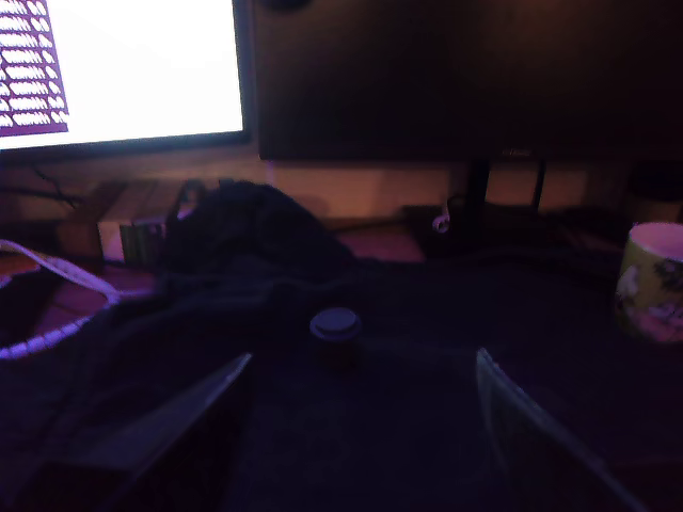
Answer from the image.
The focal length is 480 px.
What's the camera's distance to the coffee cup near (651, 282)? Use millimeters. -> 374
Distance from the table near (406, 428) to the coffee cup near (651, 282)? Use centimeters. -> 23.0
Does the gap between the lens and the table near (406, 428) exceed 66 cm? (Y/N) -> N.
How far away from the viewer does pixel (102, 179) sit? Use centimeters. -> 56.9
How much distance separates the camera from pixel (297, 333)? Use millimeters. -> 378
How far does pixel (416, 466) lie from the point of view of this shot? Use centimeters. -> 27.4
